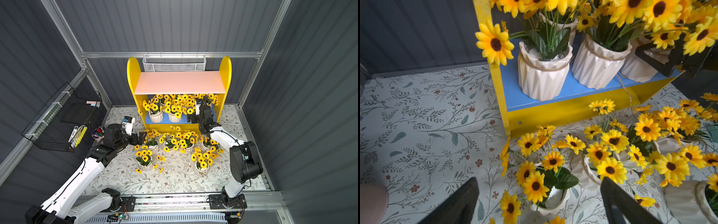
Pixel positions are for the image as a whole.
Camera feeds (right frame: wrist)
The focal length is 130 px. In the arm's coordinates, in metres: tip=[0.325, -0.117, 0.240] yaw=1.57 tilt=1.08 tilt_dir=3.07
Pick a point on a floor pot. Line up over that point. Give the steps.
Floor pot: pixel (551, 202)
Spot straight below the gripper: (529, 193)
Offset right in the picture ~ 0.043 m
Offset up in the picture ~ -0.008 m
Picture right, in the arm's axes = (cos(yaw), sin(yaw)) = (cos(1.57), sin(1.57)) = (0.001, 1.000)
Picture up, in the arm's axes = (-sin(yaw), cos(yaw)) = (-1.000, 0.001)
Move = offset right * picture right + offset up * picture up = 0.043 * (0.001, 1.000) + (-0.008) * (-1.000, 0.001) = (0.008, 0.043) m
Goal = tip + move = (0.325, -0.117) + (0.008, 0.043) = (0.333, -0.074) m
Distance to move = sqrt(0.008**2 + 0.043**2) = 0.044 m
Lined up already (within 0.02 m)? 0.044 >= 0.02, so no
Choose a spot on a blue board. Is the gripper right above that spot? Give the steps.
Blue board: pixel (515, 87)
Spot straight below the gripper: (529, 193)
Offset right in the picture ~ -0.038 m
Offset up in the picture ~ 0.166 m
Picture right, in the arm's axes = (cos(yaw), sin(yaw)) = (cos(1.57), sin(1.57)) = (0.001, 1.000)
Picture up, in the arm's axes = (-sin(yaw), cos(yaw)) = (-1.000, 0.001)
Move = offset right * picture right + offset up * picture up = -0.038 * (0.001, 1.000) + 0.166 * (-1.000, 0.001) = (-0.166, -0.038) m
Goal = tip + move = (0.325, -0.117) + (-0.166, -0.038) = (0.159, -0.155) m
Distance to move = sqrt((-0.166)**2 + (-0.038)**2) = 0.170 m
Lined up (within 0.02 m)? 0.170 >= 0.02, so no
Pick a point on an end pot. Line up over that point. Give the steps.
End pot: pixel (539, 75)
Spot straight below the gripper: (529, 193)
Offset right in the picture ~ 0.005 m
Offset up in the picture ~ 0.139 m
Picture right, in the arm's axes = (cos(yaw), sin(yaw)) = (cos(1.57), sin(1.57)) = (0.001, 1.000)
Picture up, in the arm's axes = (-sin(yaw), cos(yaw)) = (-1.000, 0.001)
Move = offset right * picture right + offset up * picture up = 0.005 * (0.001, 1.000) + 0.139 * (-1.000, 0.001) = (-0.139, 0.005) m
Goal = tip + move = (0.325, -0.117) + (-0.139, 0.005) = (0.186, -0.112) m
Distance to move = sqrt((-0.139)**2 + 0.005**2) = 0.139 m
Lined up already (within 0.02 m)? 0.139 >= 0.02, so no
